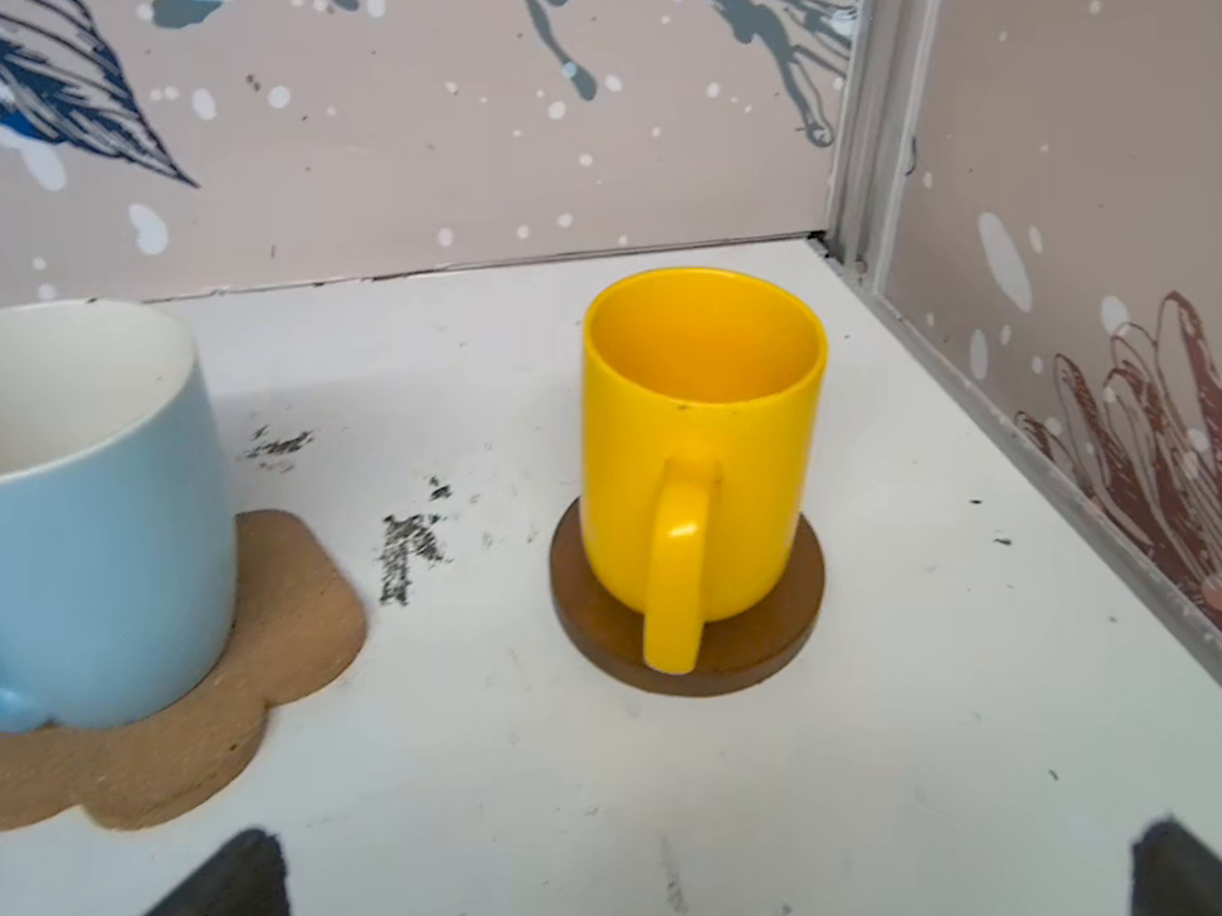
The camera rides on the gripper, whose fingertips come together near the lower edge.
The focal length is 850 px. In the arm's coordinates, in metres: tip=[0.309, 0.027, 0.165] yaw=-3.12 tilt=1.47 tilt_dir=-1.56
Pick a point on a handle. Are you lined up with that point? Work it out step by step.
Handle: at (676, 542)
Where the gripper would land if it went straight down: below the image
Error right in the image ~ -0.003 m
Error up in the image ~ 0.120 m
Image right, in the arm's axes = (cos(yaw), sin(yaw)) = (cos(-3.12), sin(-3.12)) = (-1.000, -0.022)
Image up, in the arm's axes = (-sin(yaw), cos(yaw)) = (0.022, -1.000)
Move = error right * image right + error up * image up = -0.003 * (-1.000, -0.022) + 0.120 * (0.022, -1.000) = (0.006, -0.120) m
New position = tip + move = (0.309, 0.027) + (0.006, -0.120) = (0.315, -0.093) m
Distance to move = sqrt(0.006**2 + (-0.120)**2) = 0.120 m
Lined up (within 0.02 m)? 0.120 >= 0.02, so no
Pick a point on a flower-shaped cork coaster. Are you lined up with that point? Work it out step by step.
Flower-shaped cork coaster: at (139, 774)
Where the gripper would land if it went straight down: below the image
Error right in the image ~ -0.159 m
Error up in the image ~ 0.101 m
Image right, in the arm's axes = (cos(yaw), sin(yaw)) = (cos(-3.12), sin(-3.12)) = (-1.000, -0.022)
Image up, in the arm's axes = (-sin(yaw), cos(yaw)) = (0.022, -1.000)
Move = error right * image right + error up * image up = -0.159 * (-1.000, -0.022) + 0.101 * (0.022, -1.000) = (0.161, -0.098) m
New position = tip + move = (0.309, 0.027) + (0.161, -0.098) = (0.470, -0.071) m
Distance to move = sqrt(0.161**2 + (-0.098)**2) = 0.188 m
Lined up (within 0.02 m)? 0.188 >= 0.02, so no
